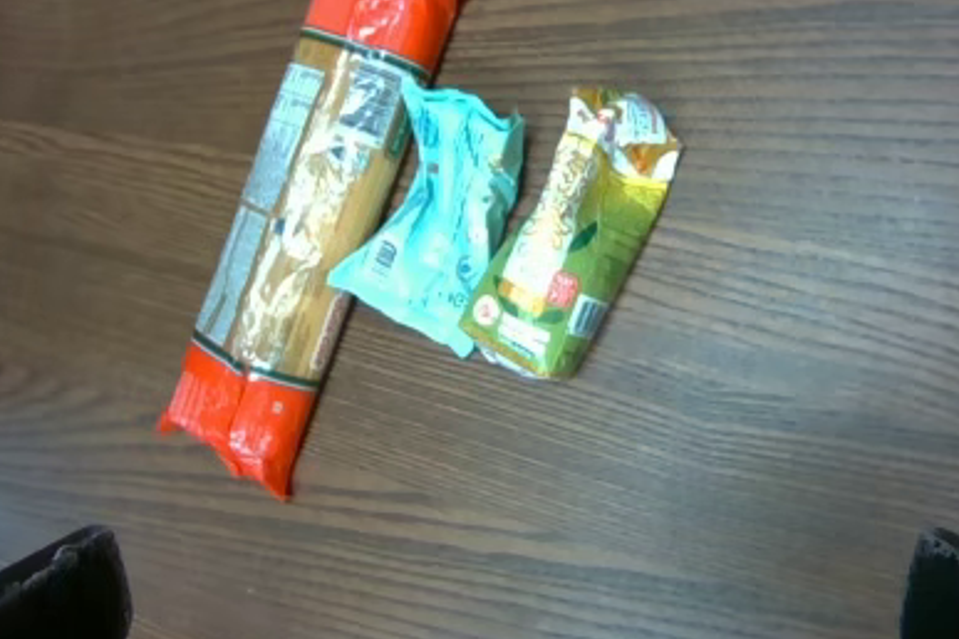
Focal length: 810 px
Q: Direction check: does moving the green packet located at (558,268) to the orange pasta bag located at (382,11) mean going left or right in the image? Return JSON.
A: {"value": "left"}
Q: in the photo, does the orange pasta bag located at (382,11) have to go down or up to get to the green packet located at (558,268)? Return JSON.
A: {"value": "down"}
